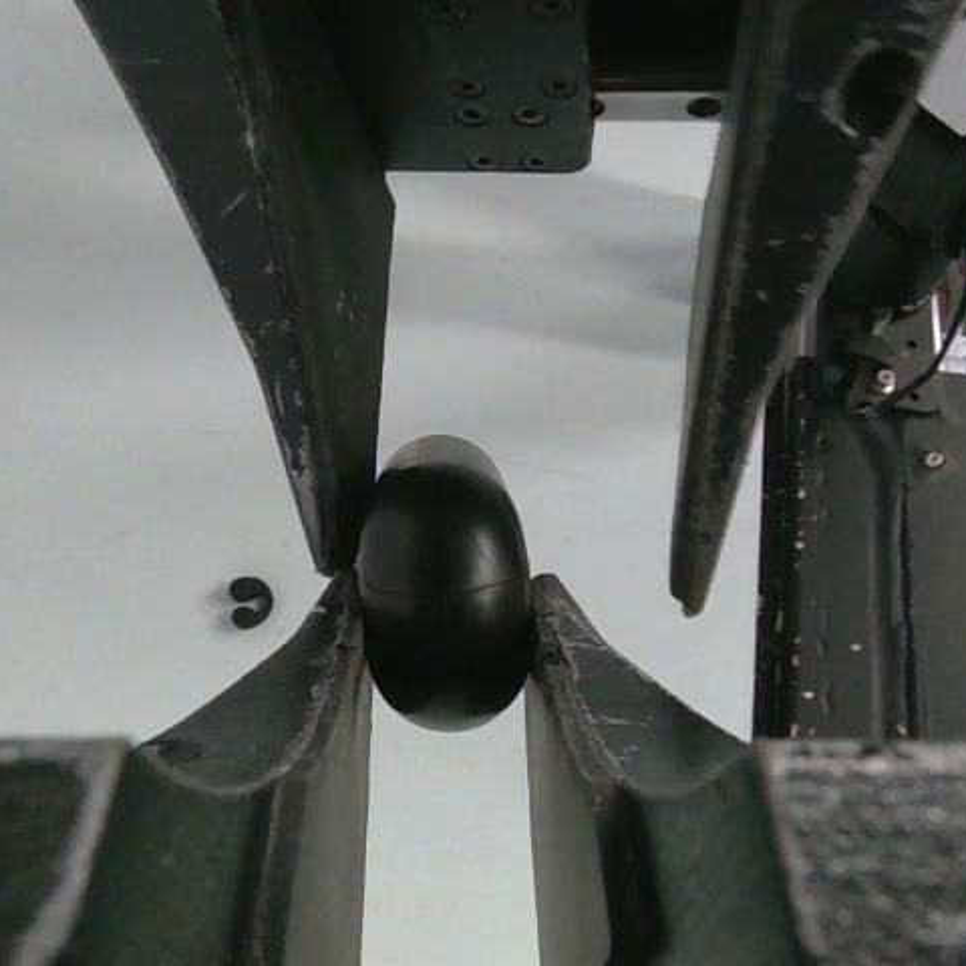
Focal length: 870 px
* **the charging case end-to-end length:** 4 cm.
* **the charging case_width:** 2 cm.
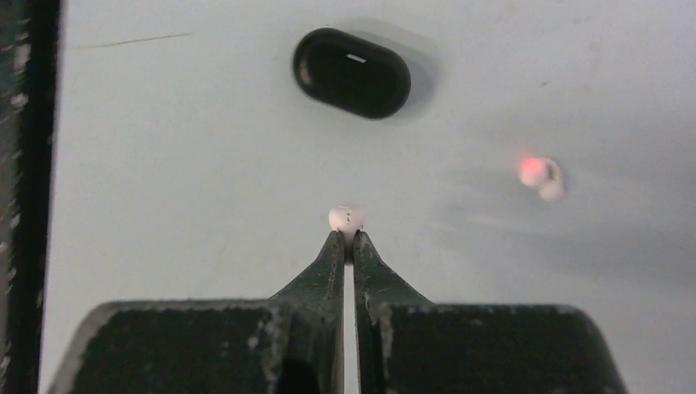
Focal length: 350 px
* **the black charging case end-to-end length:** 7 cm.
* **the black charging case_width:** 4 cm.
